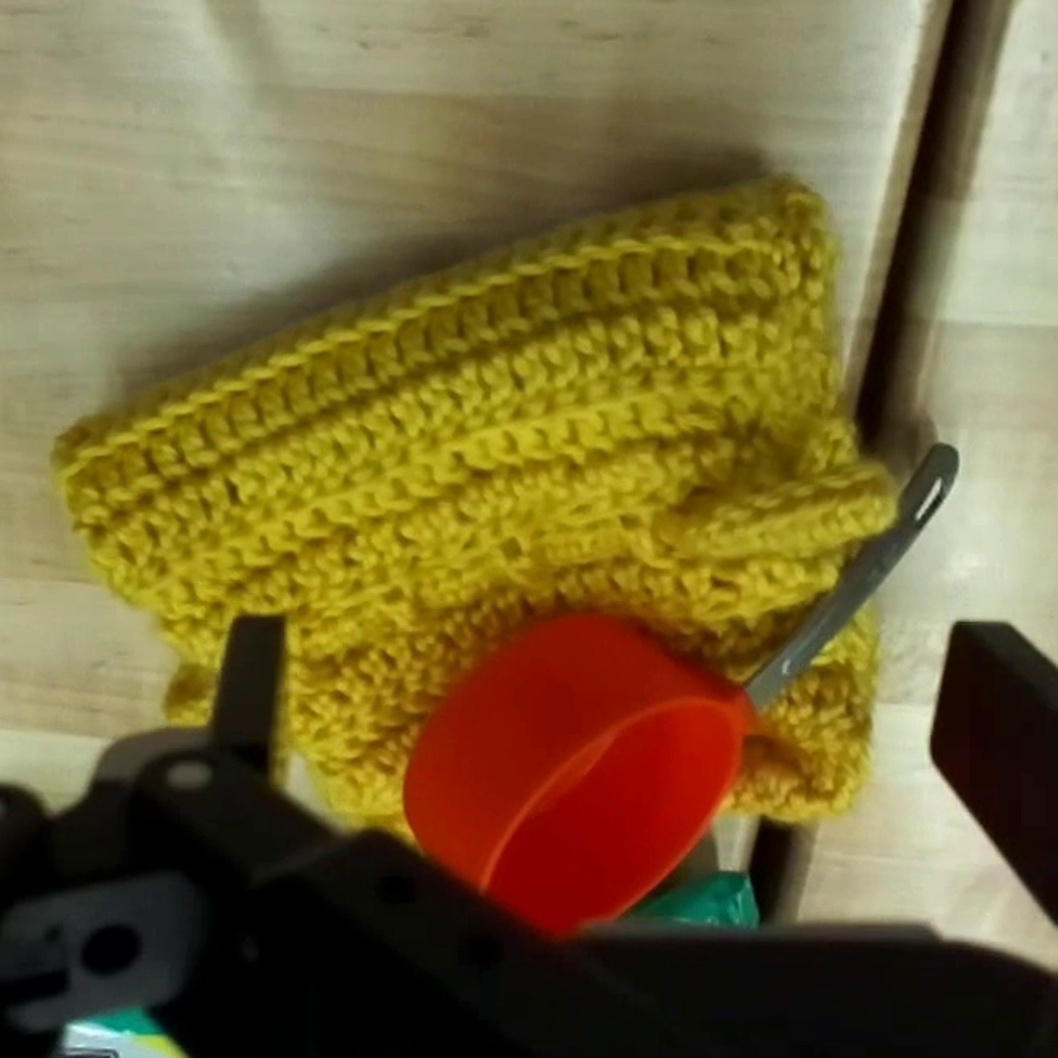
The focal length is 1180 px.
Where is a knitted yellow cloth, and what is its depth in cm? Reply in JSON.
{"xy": [533, 441], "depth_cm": 24.2}
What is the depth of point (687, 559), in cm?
25.5
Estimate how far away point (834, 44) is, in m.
0.250
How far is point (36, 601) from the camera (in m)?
0.330
